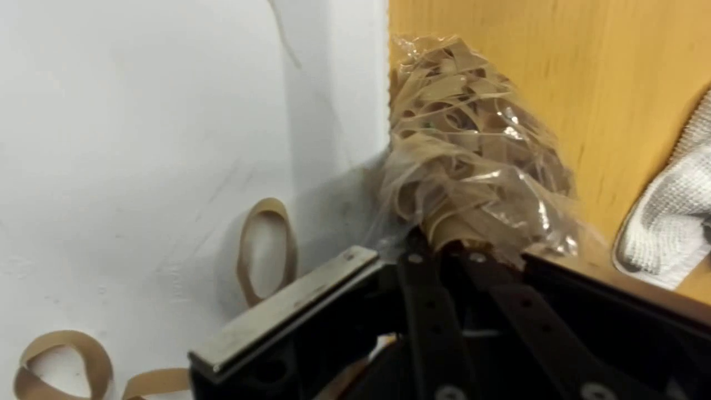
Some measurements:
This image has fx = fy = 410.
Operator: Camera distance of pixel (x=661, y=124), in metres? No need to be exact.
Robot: 0.36 m
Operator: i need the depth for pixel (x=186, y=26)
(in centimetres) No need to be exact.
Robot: 15 cm
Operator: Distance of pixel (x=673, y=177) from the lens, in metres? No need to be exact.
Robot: 0.37 m
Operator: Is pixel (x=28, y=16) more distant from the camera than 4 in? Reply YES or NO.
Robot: YES
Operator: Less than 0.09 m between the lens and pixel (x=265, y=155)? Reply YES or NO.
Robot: NO
